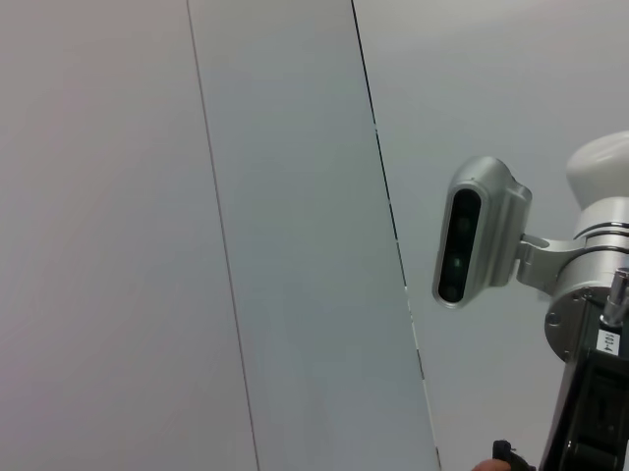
**The surface at <519, 88> or the surface at <310, 272>: which one is farther away from the camera? Use a full sentence.**
Comparing the surface at <310, 272> and the surface at <519, 88>, the more distant object is the surface at <519, 88>.

**The surface at <225, 341> or the surface at <547, 230>: which one is farther away from the camera? Use a full sentence.**
Comparing the surface at <547, 230> and the surface at <225, 341>, the more distant object is the surface at <547, 230>.

**The surface at <268, 85> or the surface at <182, 312>: which one is farther away from the camera? Use a full sentence.**
Comparing the surface at <182, 312> and the surface at <268, 85>, the more distant object is the surface at <268, 85>.

**Find the distance between the surface at <382, 450> and the camera. In meters, please. Use a full sentence.**
The picture puts the surface at <382, 450> at a depth of 0.76 m.

**Give the 3D distance separating the surface at <310, 272> and the surface at <519, 88>. In meters, please. Use a full sentence.**
Between the surface at <310, 272> and the surface at <519, 88>, the distance is 0.41 m.

